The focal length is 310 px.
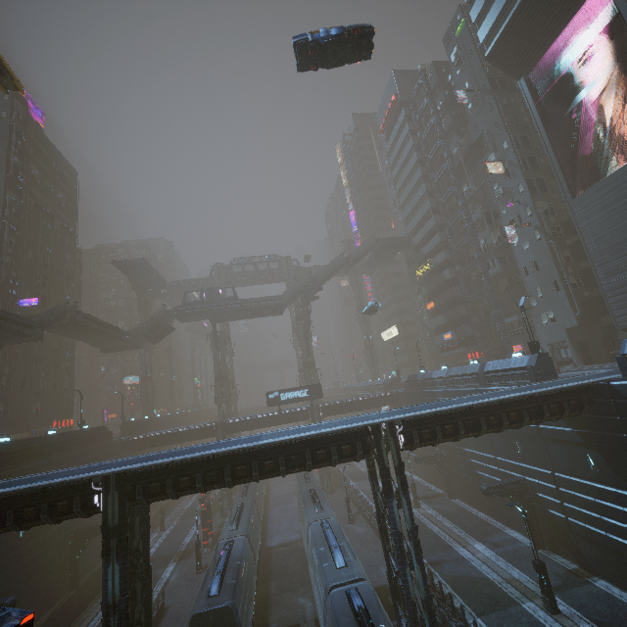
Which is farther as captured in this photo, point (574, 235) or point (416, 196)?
point (416, 196)

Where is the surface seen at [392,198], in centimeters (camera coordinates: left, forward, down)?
(-1674, 6656, -2444)

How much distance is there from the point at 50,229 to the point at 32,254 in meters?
6.07

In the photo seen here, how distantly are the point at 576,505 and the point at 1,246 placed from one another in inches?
2441

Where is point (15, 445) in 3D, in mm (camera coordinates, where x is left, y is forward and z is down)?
(24637, 25891, 10882)

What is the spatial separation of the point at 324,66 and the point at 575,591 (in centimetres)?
3451

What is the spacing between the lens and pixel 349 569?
58.5 feet

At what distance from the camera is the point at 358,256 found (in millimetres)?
57594

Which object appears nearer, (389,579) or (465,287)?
(389,579)

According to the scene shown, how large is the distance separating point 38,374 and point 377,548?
4653 cm

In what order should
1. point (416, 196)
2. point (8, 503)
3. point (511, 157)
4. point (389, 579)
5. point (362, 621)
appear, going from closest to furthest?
point (362, 621), point (8, 503), point (389, 579), point (511, 157), point (416, 196)

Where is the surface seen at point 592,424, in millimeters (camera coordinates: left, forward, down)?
(-16739, 18828, 6678)

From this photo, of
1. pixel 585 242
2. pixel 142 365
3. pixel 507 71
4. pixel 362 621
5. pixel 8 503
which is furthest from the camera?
pixel 142 365

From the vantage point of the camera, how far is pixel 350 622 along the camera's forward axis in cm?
1471

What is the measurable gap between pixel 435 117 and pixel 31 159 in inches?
2443

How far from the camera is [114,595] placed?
13969mm

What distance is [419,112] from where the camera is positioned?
51.9 meters

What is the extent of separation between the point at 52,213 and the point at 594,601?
7564cm

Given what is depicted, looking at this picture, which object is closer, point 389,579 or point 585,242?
point 389,579

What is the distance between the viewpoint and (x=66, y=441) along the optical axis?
31.8 metres

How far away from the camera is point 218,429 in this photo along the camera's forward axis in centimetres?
4347

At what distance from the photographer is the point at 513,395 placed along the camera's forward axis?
17.5 metres

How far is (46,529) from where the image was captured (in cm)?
2734
